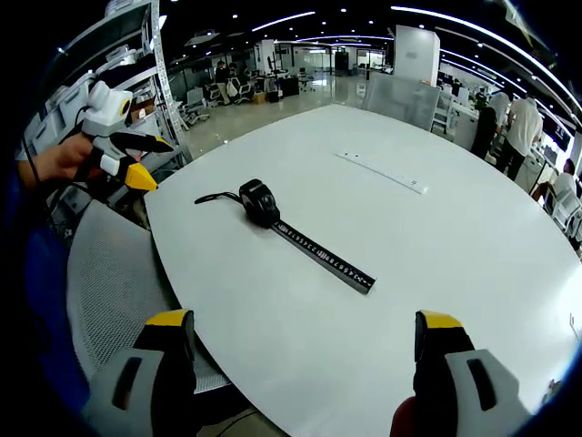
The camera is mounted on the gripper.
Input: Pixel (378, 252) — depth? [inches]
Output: It's roughly 13.0in from the lens.
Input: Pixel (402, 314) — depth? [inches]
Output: It's roughly 9.8in from the lens.
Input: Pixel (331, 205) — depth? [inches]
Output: It's roughly 16.6in from the lens.
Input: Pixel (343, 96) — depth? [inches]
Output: It's roughly 152.9in from the lens.
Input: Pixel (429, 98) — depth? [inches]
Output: It's roughly 27.6in from the lens.
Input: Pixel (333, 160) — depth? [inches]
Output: It's roughly 21.6in from the lens.
